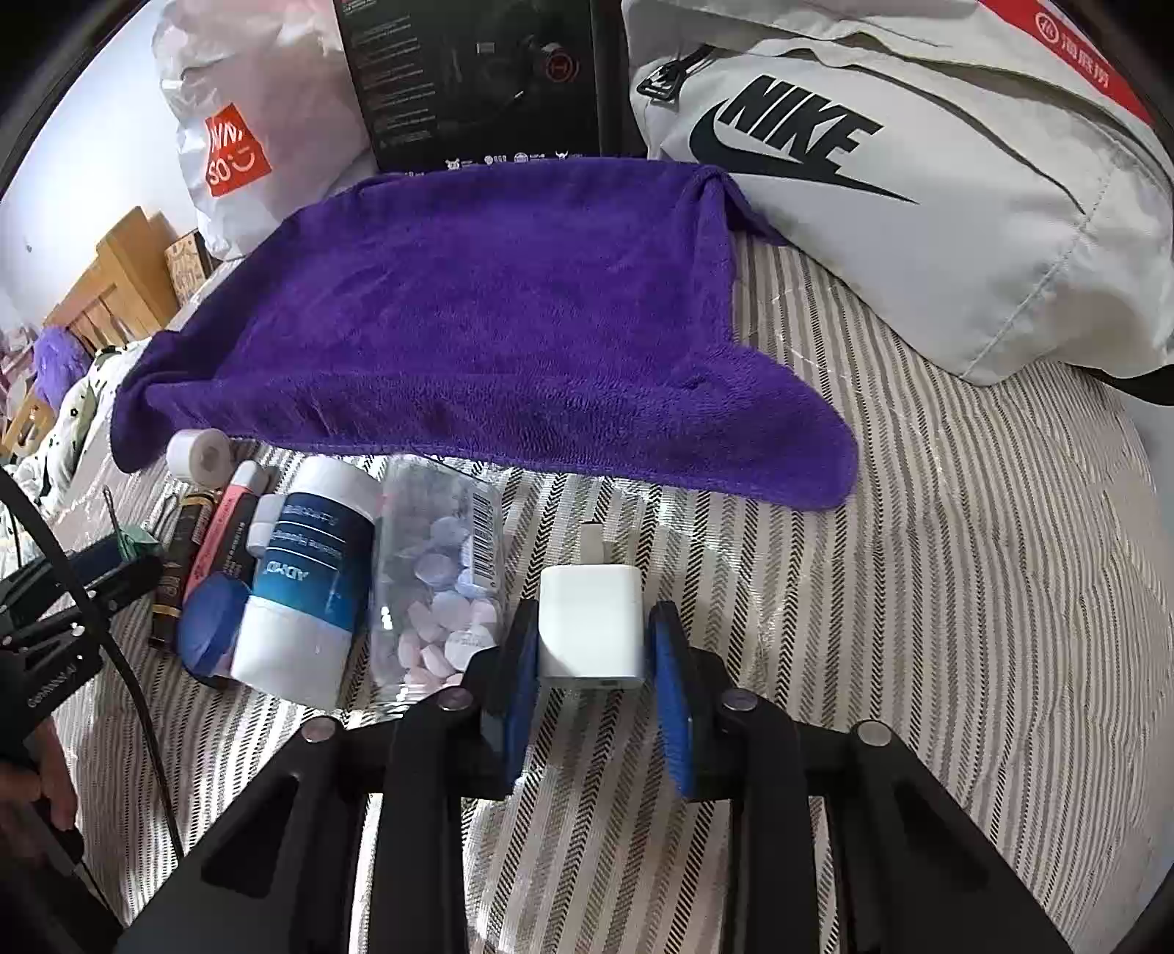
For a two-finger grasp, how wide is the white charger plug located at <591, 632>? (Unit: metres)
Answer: I'd say 0.025 meters.
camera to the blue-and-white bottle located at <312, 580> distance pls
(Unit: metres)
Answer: Maybe 0.108 meters.
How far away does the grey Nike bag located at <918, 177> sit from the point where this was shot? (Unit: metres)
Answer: Its depth is about 0.117 meters.
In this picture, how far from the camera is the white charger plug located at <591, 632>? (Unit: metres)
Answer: 0.102 meters, roughly.
